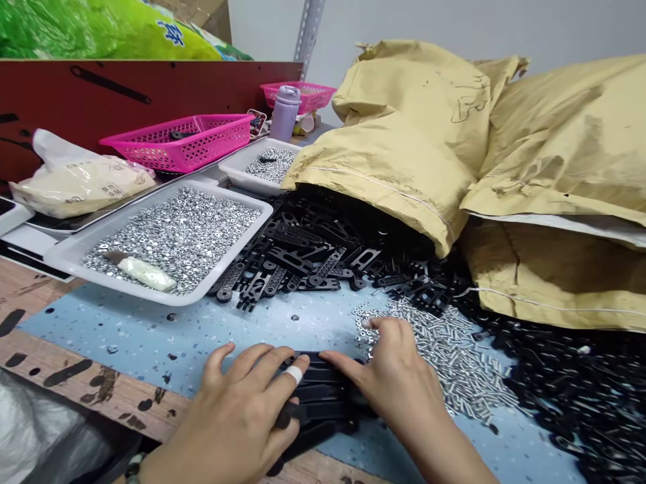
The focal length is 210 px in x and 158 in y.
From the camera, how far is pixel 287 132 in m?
0.654

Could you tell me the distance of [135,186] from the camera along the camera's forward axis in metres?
0.289

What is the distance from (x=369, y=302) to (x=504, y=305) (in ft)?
0.681

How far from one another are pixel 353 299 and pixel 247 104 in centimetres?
82.8

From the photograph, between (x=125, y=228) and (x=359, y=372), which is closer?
(x=359, y=372)

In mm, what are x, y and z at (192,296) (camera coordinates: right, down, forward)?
(-141, 79, 211)

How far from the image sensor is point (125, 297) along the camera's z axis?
23.6 centimetres

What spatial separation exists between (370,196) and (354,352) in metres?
0.281

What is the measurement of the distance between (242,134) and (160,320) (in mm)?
486

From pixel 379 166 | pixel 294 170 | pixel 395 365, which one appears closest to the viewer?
pixel 395 365

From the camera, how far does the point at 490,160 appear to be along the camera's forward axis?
16.71 inches

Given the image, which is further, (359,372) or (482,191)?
(482,191)

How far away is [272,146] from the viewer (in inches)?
21.78

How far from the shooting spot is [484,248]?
44.2cm

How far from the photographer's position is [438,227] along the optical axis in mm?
341

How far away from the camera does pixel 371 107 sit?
44.2 cm

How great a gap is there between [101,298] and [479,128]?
2.526 feet

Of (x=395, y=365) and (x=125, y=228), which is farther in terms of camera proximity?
(x=125, y=228)

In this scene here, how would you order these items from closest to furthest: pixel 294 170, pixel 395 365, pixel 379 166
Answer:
1. pixel 395 365
2. pixel 379 166
3. pixel 294 170

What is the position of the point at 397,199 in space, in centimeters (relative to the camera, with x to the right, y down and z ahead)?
(10.1, -8.0, 31.6)

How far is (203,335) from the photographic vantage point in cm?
23.8

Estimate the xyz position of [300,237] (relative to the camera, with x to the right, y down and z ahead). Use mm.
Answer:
(-36, -9, 321)

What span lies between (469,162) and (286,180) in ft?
1.344
